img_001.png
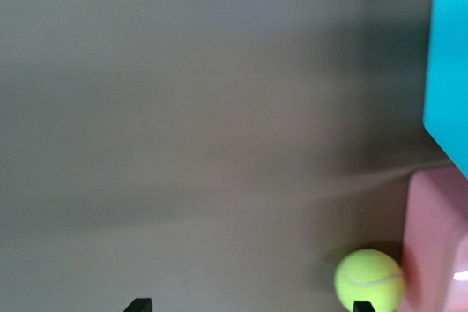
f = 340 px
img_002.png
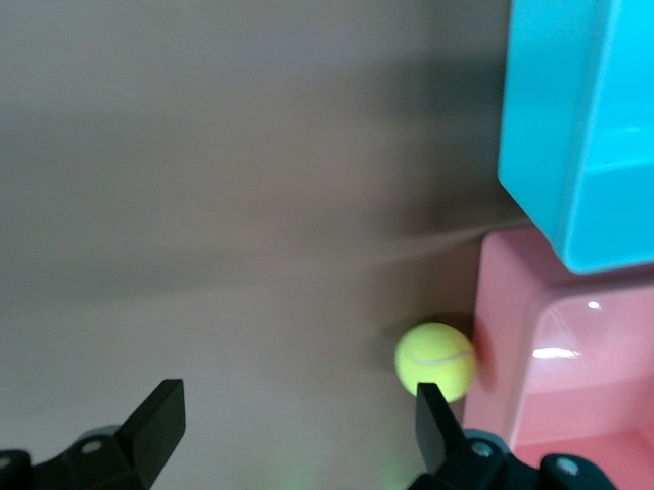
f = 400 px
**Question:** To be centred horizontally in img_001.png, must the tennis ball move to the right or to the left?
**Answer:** Left.

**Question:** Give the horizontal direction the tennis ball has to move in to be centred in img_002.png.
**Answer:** Left.

